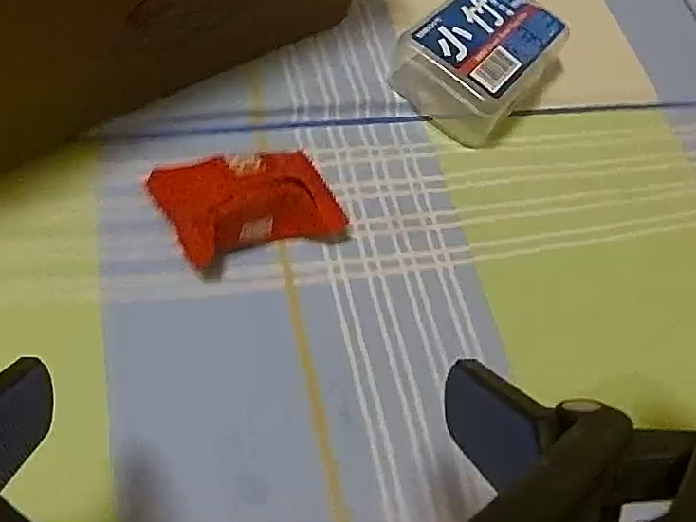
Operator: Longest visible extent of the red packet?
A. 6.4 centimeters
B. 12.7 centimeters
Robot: A
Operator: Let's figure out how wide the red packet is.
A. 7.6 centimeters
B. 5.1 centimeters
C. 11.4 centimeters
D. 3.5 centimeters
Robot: D
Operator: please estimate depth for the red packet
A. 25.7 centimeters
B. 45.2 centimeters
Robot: A
